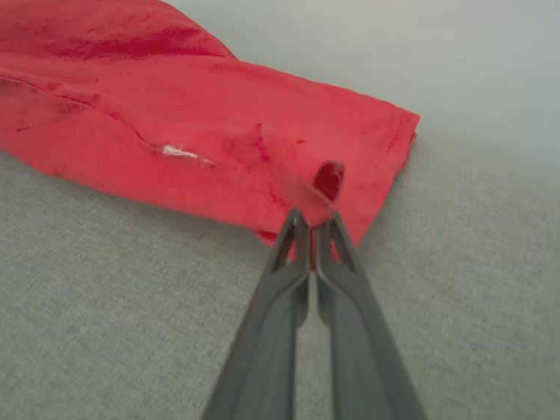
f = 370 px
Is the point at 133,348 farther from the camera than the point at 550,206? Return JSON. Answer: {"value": false}
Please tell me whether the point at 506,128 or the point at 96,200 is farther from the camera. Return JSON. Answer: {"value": "point at 506,128"}
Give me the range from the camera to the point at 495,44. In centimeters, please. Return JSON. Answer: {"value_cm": 32.7}
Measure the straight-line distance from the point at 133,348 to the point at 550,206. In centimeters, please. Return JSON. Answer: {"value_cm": 24.8}
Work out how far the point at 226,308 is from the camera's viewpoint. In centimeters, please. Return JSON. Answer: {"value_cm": 16.7}
